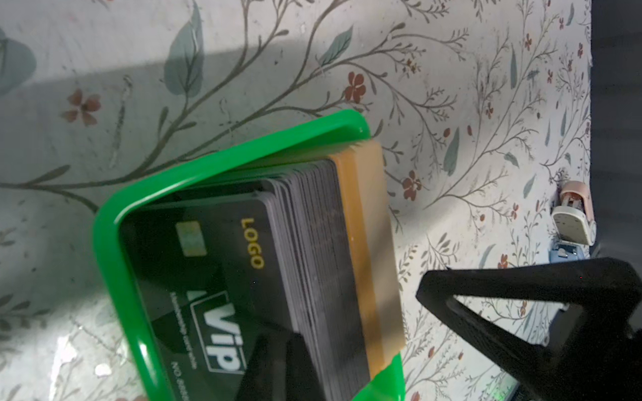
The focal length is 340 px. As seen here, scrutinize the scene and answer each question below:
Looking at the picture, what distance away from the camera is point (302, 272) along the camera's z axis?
10.7 centimetres

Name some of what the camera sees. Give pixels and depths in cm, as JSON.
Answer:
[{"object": "cards", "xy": [297, 256], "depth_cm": 10.5}, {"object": "tray", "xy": [108, 235], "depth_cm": 7.3}]

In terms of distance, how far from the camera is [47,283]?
9.8 centimetres

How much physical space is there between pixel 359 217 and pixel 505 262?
0.266 meters

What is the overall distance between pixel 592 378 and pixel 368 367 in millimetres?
102

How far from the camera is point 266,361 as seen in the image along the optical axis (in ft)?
0.280

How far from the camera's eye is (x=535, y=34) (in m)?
0.318

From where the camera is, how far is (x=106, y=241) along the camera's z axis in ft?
0.240

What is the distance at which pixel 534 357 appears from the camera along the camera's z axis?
178mm

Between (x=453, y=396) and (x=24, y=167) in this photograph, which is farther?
(x=453, y=396)

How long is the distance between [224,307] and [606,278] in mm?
149

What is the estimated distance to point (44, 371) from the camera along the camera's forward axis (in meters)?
0.102

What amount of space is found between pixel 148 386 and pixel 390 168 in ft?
0.521

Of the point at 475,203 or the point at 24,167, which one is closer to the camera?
the point at 24,167

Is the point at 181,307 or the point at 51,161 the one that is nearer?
the point at 51,161

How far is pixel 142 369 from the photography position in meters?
0.084

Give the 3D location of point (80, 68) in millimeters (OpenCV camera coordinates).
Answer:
(-75, -38, 93)

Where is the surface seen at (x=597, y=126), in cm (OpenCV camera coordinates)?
(37.0, -9.8, 50.3)
